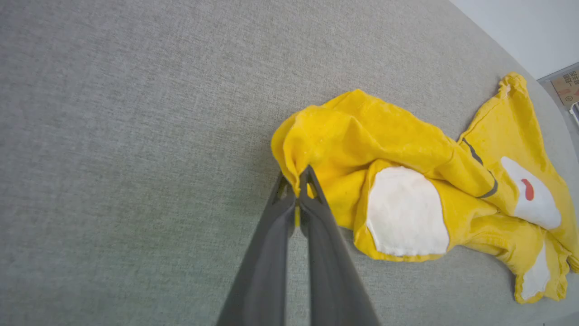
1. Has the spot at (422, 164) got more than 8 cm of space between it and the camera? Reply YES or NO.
YES.
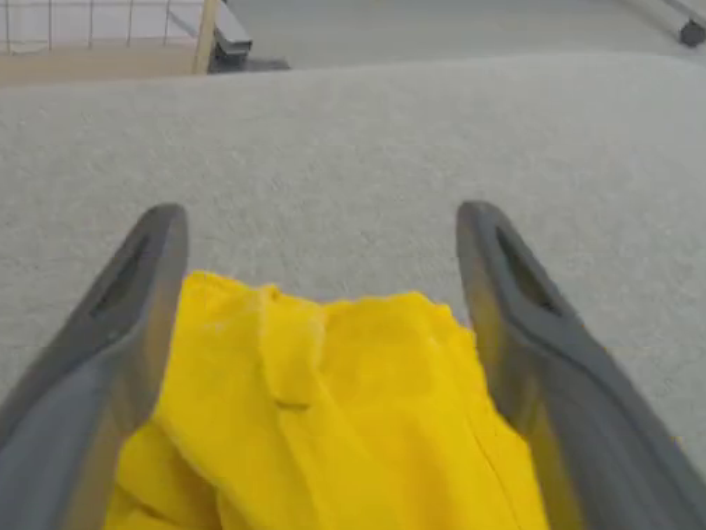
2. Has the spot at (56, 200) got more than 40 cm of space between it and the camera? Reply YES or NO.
NO.
